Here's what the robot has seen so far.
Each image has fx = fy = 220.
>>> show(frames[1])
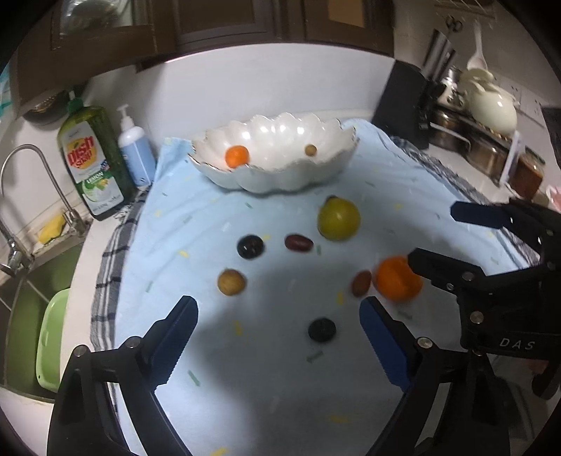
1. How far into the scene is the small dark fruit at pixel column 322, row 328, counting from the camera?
15.9 cm.
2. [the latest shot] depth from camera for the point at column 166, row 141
38.2 cm.
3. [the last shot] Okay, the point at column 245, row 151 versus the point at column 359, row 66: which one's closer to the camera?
The point at column 245, row 151.
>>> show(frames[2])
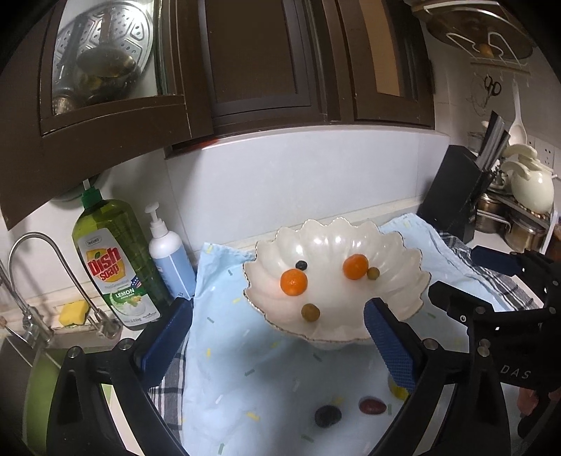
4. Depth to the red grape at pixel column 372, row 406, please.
16.5 cm.
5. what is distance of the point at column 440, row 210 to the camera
42.2 cm.
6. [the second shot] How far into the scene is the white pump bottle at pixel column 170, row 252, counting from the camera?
30.8 cm.
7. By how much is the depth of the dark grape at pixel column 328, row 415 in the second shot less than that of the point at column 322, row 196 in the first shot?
13.7 cm.
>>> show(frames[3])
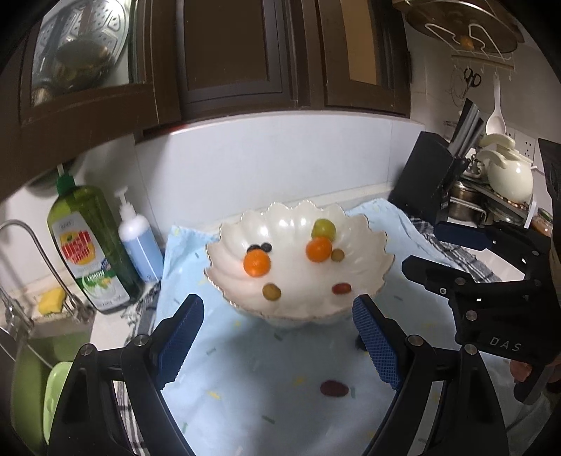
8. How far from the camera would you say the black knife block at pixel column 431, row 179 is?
38.7 cm.
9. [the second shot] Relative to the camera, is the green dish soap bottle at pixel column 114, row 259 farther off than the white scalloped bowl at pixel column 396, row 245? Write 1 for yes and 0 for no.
0
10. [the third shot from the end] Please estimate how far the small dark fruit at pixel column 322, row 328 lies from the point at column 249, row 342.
6.1 cm.
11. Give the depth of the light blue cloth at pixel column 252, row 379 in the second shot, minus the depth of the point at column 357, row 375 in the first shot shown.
9.0 cm.
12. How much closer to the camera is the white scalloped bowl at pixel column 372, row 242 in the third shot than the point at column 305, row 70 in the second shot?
8.3 cm.
